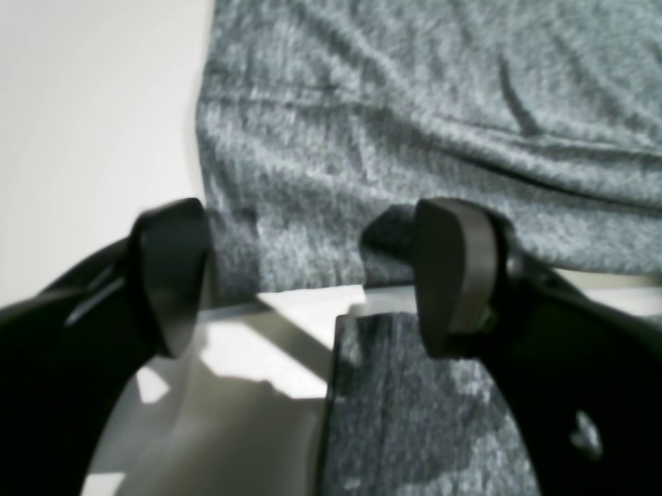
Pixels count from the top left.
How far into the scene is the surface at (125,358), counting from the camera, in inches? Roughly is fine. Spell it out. three inches
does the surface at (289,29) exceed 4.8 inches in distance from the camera yes
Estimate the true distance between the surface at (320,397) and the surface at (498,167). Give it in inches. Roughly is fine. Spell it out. four inches
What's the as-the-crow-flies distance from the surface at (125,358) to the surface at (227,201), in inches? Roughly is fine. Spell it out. three inches
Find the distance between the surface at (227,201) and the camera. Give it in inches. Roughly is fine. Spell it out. five inches
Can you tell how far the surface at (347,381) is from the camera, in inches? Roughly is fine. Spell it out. five inches
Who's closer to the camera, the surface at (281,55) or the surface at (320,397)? the surface at (320,397)
